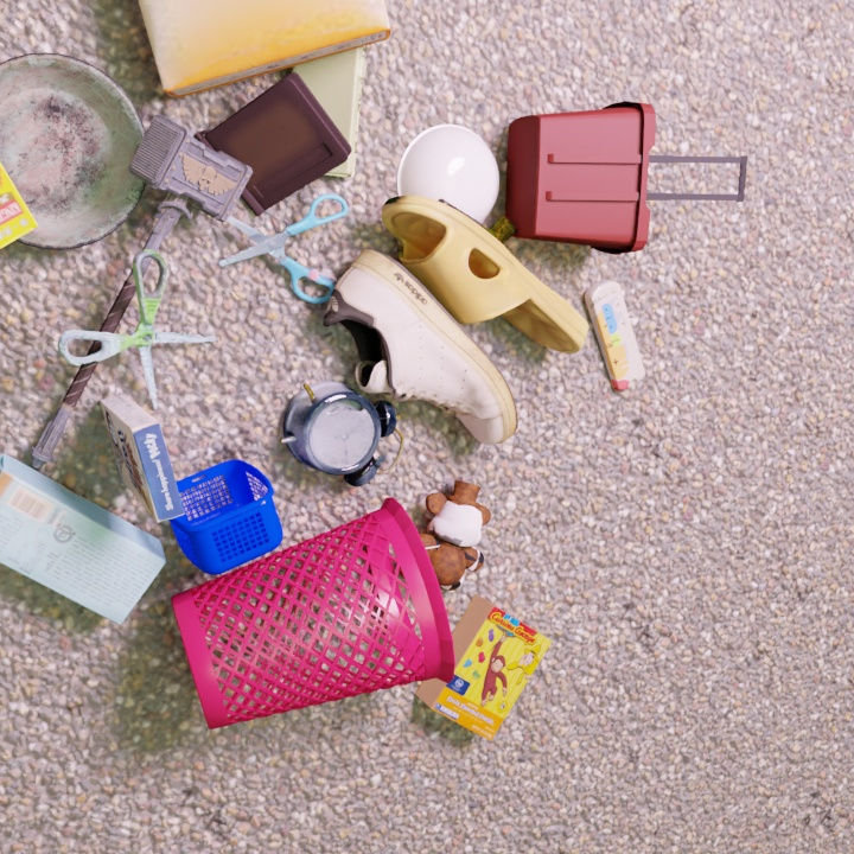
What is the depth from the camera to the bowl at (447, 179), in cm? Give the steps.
Edge pixels: (402, 154), (499, 189)
Physical span across the line of sight ~ 10.0 cm
Span in the image = sqrt((499 - 402)**2 + (189 - 154)**2) = 103 px
Focal length ~ 1090 px
Distance from the camera = focal length * physical span / span in the image = 1090 * 10.0 / 103 = 105.8 cm
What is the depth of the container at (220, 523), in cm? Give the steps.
Edge pixels: (173, 533), (273, 491)
Physical span across the line of sight ~ 10.0 cm
Span in the image = sqrt((273 - 173)**2 + (533 - 491)**2) = 108 px
Distance from the camera = focal length * physical span / span in the image = 1090 * 10.0 / 108 = 100.9 cm
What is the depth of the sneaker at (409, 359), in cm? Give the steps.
Edge pixels: (344, 271), (500, 443)
Physical span across the line of sight ~ 22.4 cm
Span in the image = sqrt((500 - 344)**2 + (443 - 271)**2) = 232 px
Distance from the camera = focal length * physical span / span in the image = 1090 * 22.4 / 232 = 105.2 cm
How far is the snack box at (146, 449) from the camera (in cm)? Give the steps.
Edge pixels: (122, 393), (163, 521)
Physical span across the line of sight ~ 11.5 cm
Span in the image = sqrt((163 - 122)**2 + (521 - 393)**2) = 134 px
Distance from the camera = focal length * physical span / span in the image = 1090 * 11.5 / 134 = 93.5 cm
